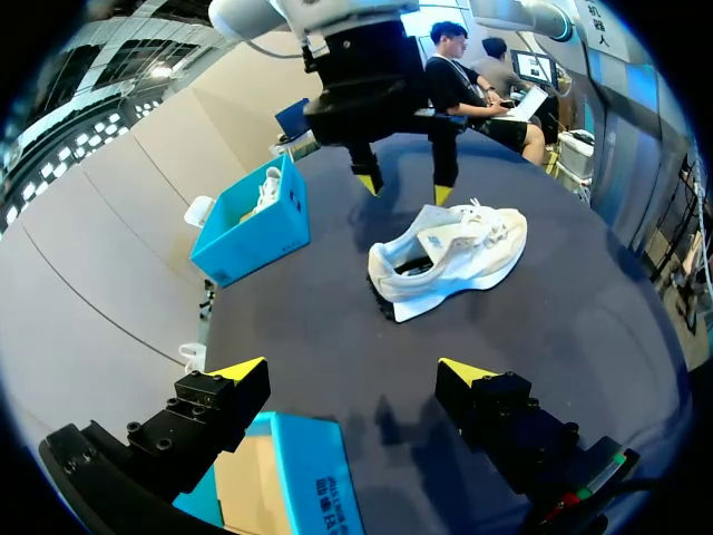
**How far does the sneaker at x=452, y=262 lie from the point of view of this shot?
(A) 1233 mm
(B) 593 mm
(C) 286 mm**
(C) 286 mm

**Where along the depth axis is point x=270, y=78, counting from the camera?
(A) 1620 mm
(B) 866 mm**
(A) 1620 mm

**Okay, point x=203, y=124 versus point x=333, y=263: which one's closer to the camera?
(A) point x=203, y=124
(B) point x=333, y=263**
(B) point x=333, y=263

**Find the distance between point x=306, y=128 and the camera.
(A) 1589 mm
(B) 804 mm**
(A) 1589 mm

